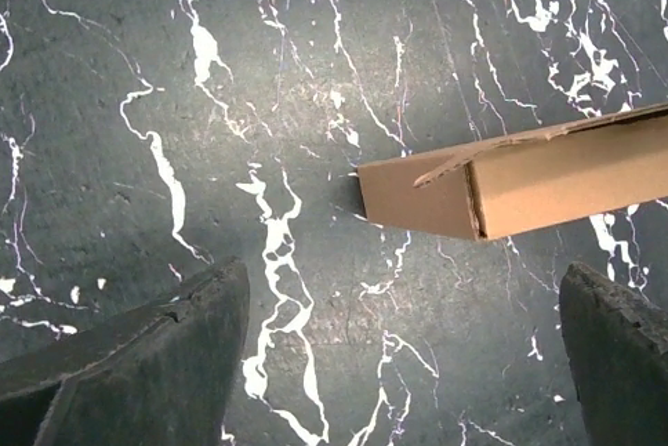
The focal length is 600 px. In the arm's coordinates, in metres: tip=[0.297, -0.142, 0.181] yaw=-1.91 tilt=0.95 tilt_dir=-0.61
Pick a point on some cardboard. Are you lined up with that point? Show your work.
Cardboard: at (489, 189)
Spot straight below the gripper: (291, 232)
Offset right in the image ≈ 0.042 m
Offset up in the image ≈ 0.019 m
Image right, in the arm's axes = (cos(yaw), sin(yaw)) = (cos(-1.91), sin(-1.91)) = (-0.333, -0.943)
Image up, in the arm's axes = (-sin(yaw), cos(yaw)) = (0.943, -0.333)
Move = offset right × image right + offset up × image up = 0.042 × (-0.333, -0.943) + 0.019 × (0.943, -0.333) = (0.004, -0.046) m
New position = tip + move = (0.297, -0.142) + (0.004, -0.046) = (0.301, -0.188) m
Length of the move = √(0.004² + (-0.046)²) = 0.046 m
Lined up (within 0.02 m)? 0.046 ≥ 0.02, so no
